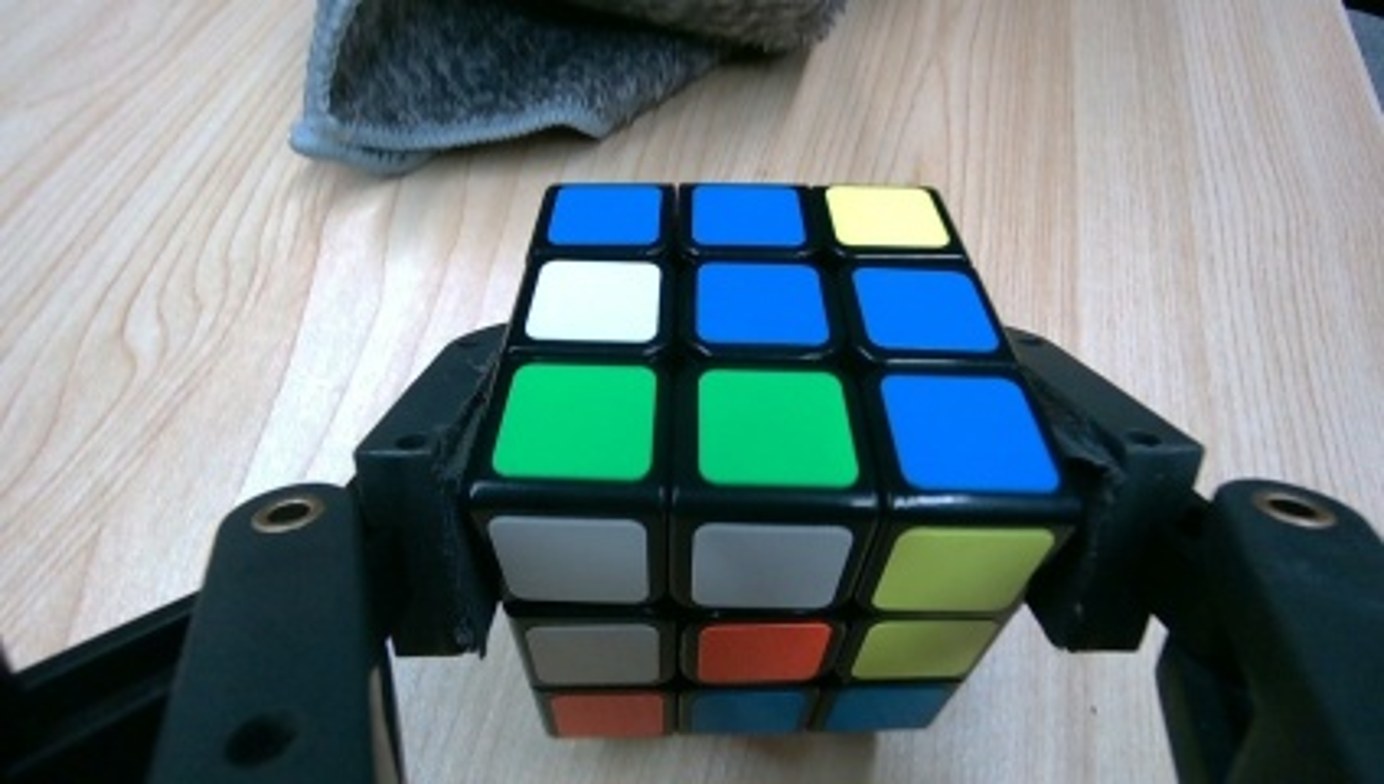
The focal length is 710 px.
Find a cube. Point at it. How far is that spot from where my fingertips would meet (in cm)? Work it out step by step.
Where the fingertips would meet: pixel (755, 404), depth: about 11.2 cm
Cube: pixel (758, 426), depth: about 7.3 cm
Forward = object depth - fingertip depth = 7.3 - 11.2 = -3.9 cm
Right of the fingertips: about -0.3 cm
Down from the fingertips: about 0.2 cm
Total distance = sqrt(forward^2 + right^2 + down^2) = sqrt((-3.9)^2 + (-0.3)^2 + 0.2^2) = 3.9 cm
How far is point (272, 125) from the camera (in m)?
0.187
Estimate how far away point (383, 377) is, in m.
0.147
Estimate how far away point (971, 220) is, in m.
0.171
